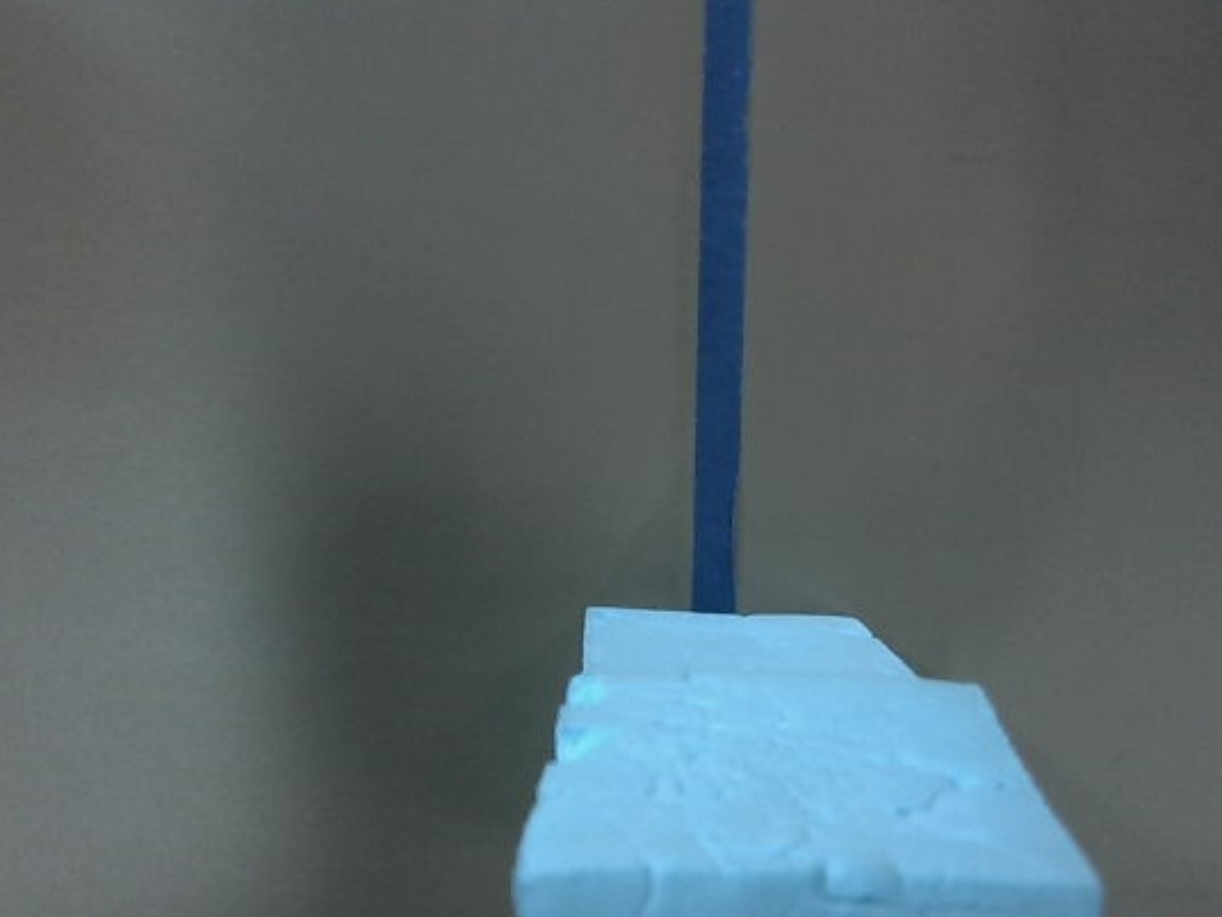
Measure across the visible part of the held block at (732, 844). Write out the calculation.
Physical span ≈ 6.1 cm
Endpoints: (520, 844), (1074, 844)
Apparent span = 1074 - 520 = 554 px
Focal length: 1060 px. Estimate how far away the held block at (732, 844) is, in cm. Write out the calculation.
Distance = focal length × physical span / apparent span = 1060 × 6.1 / 554 = 11.7 cm
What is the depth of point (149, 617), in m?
0.23
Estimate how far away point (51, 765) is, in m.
0.23
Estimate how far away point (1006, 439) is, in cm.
23.5
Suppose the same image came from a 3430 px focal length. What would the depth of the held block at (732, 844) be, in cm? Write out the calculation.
Distance = focal length × physical span / apparent span = 3430 × 6.1 / 554 = 37.8 cm
